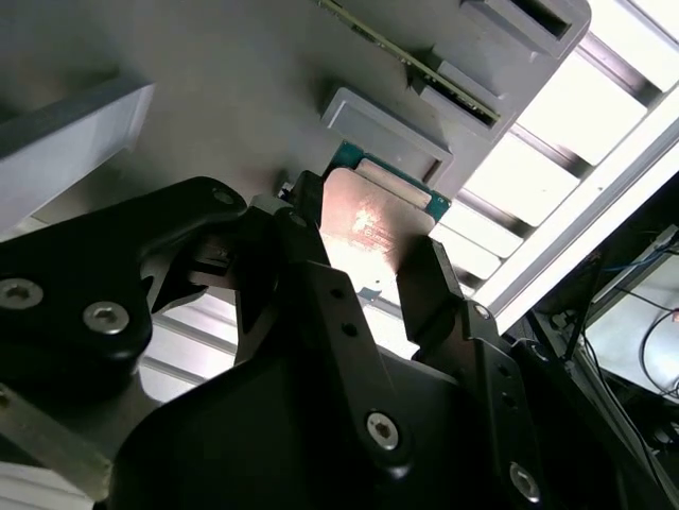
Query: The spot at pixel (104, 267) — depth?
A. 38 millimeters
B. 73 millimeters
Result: B. 73 millimeters
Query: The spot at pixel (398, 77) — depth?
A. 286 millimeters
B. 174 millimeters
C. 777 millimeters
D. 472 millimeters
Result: B. 174 millimeters
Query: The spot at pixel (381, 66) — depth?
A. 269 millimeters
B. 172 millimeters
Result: B. 172 millimeters
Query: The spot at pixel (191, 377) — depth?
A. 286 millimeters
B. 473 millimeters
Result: A. 286 millimeters
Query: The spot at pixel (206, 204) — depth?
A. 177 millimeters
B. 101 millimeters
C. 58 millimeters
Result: B. 101 millimeters
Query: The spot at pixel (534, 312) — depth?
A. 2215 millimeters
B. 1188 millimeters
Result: B. 1188 millimeters
